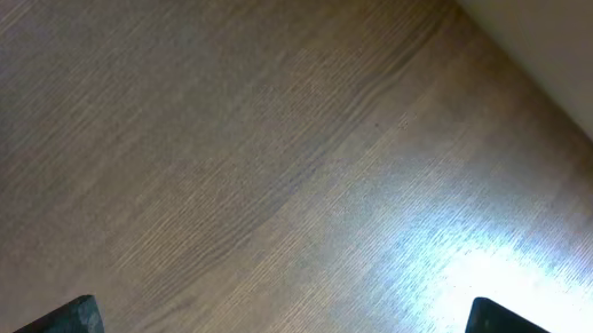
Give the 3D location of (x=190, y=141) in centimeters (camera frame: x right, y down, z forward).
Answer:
(-9.3, -2.2, 32.5)

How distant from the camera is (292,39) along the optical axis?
0.343 m

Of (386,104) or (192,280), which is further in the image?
(386,104)

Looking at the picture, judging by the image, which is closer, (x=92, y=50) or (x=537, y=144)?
(x=92, y=50)

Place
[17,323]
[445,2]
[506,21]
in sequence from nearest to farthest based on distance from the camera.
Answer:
[17,323] → [506,21] → [445,2]

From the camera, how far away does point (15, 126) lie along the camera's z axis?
30.4cm

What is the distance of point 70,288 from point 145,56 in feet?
0.690

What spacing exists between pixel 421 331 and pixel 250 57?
0.990 feet

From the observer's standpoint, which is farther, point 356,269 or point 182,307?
point 356,269

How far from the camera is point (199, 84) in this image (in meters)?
0.329

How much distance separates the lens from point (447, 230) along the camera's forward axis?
358mm

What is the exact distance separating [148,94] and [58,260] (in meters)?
0.161

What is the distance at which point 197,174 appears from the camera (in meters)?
0.325

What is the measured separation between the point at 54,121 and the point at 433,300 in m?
0.378

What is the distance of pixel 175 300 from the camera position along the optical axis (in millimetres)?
318

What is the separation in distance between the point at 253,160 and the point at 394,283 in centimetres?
17.5

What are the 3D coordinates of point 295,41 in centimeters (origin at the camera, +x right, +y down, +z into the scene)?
(-0.1, -11.4, 34.3)

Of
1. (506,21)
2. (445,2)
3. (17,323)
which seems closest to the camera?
(17,323)

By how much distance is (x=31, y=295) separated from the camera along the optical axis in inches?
11.82

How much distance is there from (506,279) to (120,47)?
1.381 feet

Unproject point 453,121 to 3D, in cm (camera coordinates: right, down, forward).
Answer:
(15.1, -4.3, 36.3)

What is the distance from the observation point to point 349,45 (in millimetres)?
351

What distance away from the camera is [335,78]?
34.8 cm
